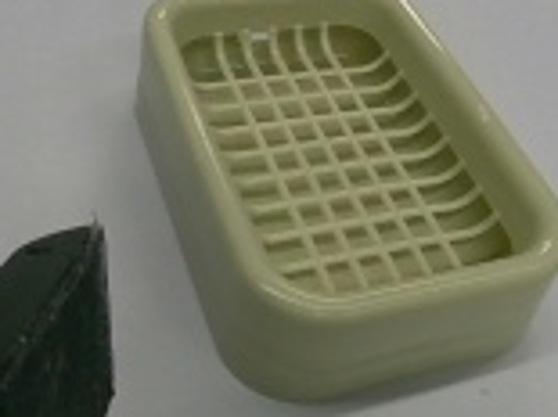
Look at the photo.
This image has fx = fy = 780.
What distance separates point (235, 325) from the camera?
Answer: ~177 millimetres
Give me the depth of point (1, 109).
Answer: ~233 millimetres
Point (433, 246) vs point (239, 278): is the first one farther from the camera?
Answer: yes
